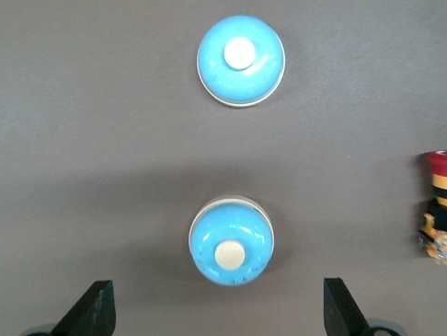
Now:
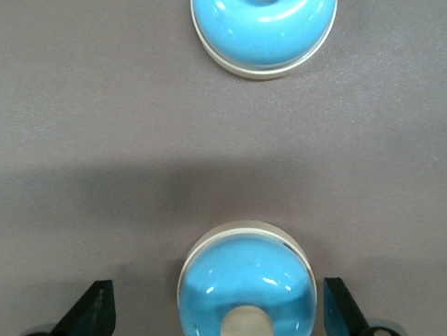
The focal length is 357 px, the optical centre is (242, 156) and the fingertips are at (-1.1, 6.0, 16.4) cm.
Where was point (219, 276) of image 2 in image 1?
[214, 226]
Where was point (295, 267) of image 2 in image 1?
[260, 222]
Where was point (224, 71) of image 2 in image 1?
[218, 102]
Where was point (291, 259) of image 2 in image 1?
[257, 217]
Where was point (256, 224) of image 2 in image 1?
[237, 196]
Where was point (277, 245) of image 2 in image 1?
[249, 209]
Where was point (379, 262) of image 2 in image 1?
[315, 222]
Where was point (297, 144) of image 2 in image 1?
[263, 147]
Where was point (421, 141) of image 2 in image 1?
[340, 145]
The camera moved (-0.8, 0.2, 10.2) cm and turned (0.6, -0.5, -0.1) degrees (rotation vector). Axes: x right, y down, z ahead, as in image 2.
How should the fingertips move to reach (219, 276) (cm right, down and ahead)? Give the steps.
Match in image 1: (214, 226)
Lens distortion: small
Without the rotation = (214, 226) rotated by (-0.6, 0.5, 0.1) degrees = (217, 230)
Shift in y = 230 - 276 = -46 px
Pixels from centre = 230 - 156 = 74 px
Depth = (focal length * move down - pixels from centre * move ahead) / shift = (357 * 0.2 - 74 * 10.2) / (-46) = (71.4 - 754.8) / (-46) = -683.4 / (-46) = 14.9 cm
Right of the camera = (x - centre x) * depth / focal length = (219 - 242) * 14.9 / 357 = -1.0 cm
Down from the camera = (y - centre y) * depth / focal length = (276 - 156) * 14.9 / 357 = 5.0 cm
From the fingertips = (right, down, depth) - fingertips = (-1.0, 5.0, 14.9) - (-1.1, 6.0, 16.4) = (0.1, -1.0, -1.5) cm
Is that point where the fingertips would close? maybe
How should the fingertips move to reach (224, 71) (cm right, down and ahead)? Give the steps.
Match in image 1: (218, 102)
Lens distortion: small
Without the rotation = (218, 102) rotated by (-0.6, 0.5, 0.1) degrees = (221, 106)
Shift in y = 106 - 71 = 35 px
Pixels from centre = 106 - 156 = -50 px
Depth = (focal length * move down - pixels from centre * move ahead) / shift = (357 * 0.2 - (-50) * 10.2) / 35 = (71.4 - (-510)) / 35 = 581.4 / 35 = 16.6 cm
Right of the camera = (x - centre x) * depth / focal length = (224 - 242) * 16.6 / 357 = -0.8 cm
Down from the camera = (y - centre y) * depth / focal length = (71 - 156) * 16.6 / 357 = -4.0 cm
From the fingertips = (right, down, depth) - fingertips = (-0.8, -4.0, 16.6) - (-1.1, 6.0, 16.4) = (0.3, -10.0, 0.2) cm
Is that point where the fingertips would close? no
